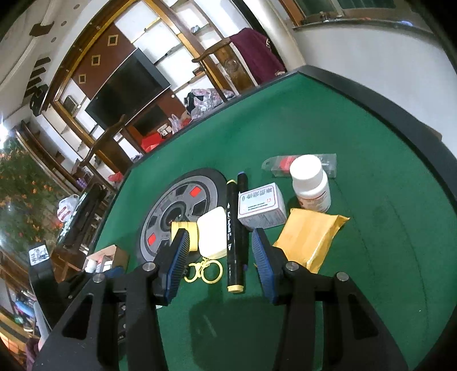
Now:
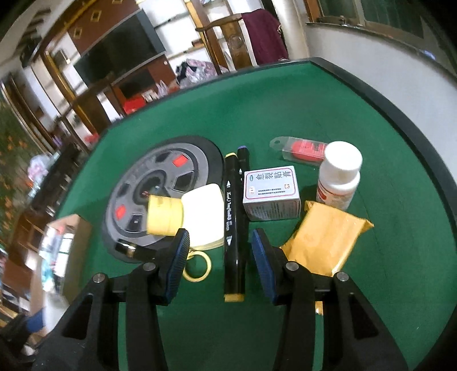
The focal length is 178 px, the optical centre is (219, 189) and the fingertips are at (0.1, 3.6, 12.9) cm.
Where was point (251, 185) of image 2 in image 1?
[243, 204]
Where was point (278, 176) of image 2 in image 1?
[262, 193]
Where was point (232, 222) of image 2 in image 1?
[231, 234]
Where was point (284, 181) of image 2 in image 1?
[267, 196]
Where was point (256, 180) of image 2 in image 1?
[246, 199]
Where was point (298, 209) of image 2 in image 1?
[283, 216]
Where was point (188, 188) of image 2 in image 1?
[203, 213]
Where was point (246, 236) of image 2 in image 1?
[245, 243]
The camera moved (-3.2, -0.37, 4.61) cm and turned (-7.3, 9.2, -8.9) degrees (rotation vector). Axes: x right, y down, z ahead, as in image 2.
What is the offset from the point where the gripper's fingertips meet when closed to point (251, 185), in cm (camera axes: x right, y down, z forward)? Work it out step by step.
Match in image 1: (243, 204)
Lens distortion: small
Corrected for the turn = (243, 204) rotated by (7.3, -9.2, 8.9) degrees = (213, 183)
Disparity in x = 213 - 251 = -38 px
Pixels from centre = 213 - 219 = -6 px
Depth = (focal length * move right - pixels from centre * move ahead) / disparity = (178 * (-3.2) - (-6) * 4.61) / (-38) = (-569.6 - (-27.66)) / (-38) = -541.94 / (-38) = 14.3 cm
Right of the camera = (x - centre x) * depth / focal length = (251 - 219) * 14.3 / 178 = 2.6 cm
Down from the camera = (y - centre y) * depth / focal length = (185 - 189) * 14.3 / 178 = -0.3 cm
Offset = (right, down, depth) - fingertips = (2.6, -0.3, 14.3) - (0.1, 3.6, 12.9) = (2.5, -3.9, 1.4) cm
Between the fingers? no
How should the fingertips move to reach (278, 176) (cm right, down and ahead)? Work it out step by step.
Match in image 1: (262, 193)
Lens distortion: small
Corrected for the turn = (262, 193) rotated by (7.3, -9.2, 8.9) degrees = (233, 175)
Disparity in x = 233 - 278 = -45 px
Pixels from centre = 233 - 219 = 14 px
Depth = (focal length * move right - pixels from centre * move ahead) / disparity = (178 * (-3.2) - 14 * 4.61) / (-45) = (-569.6 - 64.54) / (-45) = -634.14 / (-45) = 14.1 cm
Right of the camera = (x - centre x) * depth / focal length = (278 - 219) * 14.1 / 178 = 4.7 cm
Down from the camera = (y - centre y) * depth / focal length = (176 - 189) * 14.1 / 178 = -1.0 cm
Offset = (right, down, depth) - fingertips = (4.7, -1.0, 14.1) - (0.1, 3.6, 12.9) = (4.6, -4.6, 1.2) cm
Between the fingers? no
